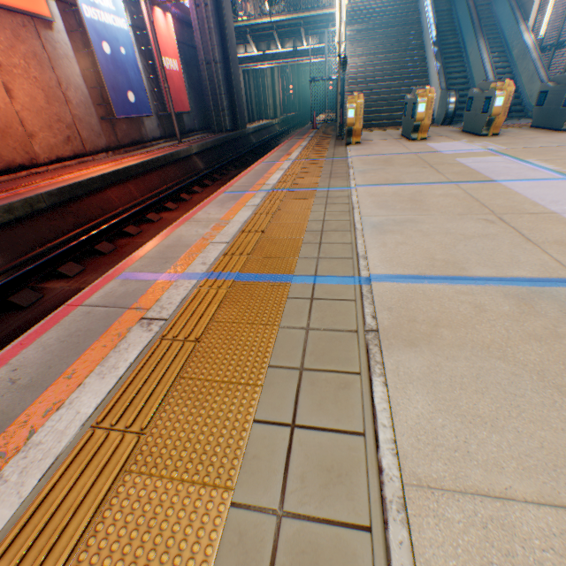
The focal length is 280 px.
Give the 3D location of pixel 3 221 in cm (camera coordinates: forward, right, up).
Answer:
(582, -575, 126)

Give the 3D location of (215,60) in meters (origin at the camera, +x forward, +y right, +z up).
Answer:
(17.09, -4.09, 13.43)

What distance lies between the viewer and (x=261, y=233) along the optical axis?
3.38 m

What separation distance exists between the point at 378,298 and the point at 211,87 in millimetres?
20783

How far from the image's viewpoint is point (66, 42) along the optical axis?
993 cm

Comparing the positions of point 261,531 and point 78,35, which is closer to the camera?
point 261,531

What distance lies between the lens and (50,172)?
9.15 metres

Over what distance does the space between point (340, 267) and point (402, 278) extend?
536mm

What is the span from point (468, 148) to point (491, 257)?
6.30m

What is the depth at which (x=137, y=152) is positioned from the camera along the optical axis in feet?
41.0

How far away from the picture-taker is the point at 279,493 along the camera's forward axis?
1116mm

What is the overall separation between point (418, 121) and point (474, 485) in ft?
32.0

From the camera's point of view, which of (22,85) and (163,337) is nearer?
(163,337)

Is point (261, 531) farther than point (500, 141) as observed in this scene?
No

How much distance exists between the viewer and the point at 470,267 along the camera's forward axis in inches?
93.0

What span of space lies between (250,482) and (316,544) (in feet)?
1.04

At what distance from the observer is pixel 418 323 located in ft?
6.03

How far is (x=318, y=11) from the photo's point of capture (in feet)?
59.1

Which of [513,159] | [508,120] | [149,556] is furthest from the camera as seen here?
[508,120]

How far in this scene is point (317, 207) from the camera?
13.5 feet

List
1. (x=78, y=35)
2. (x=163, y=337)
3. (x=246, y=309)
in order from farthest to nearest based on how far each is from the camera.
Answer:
(x=78, y=35), (x=246, y=309), (x=163, y=337)

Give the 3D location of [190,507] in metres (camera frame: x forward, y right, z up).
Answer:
(1.09, -0.36, -0.87)

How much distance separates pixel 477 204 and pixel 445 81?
41.6ft
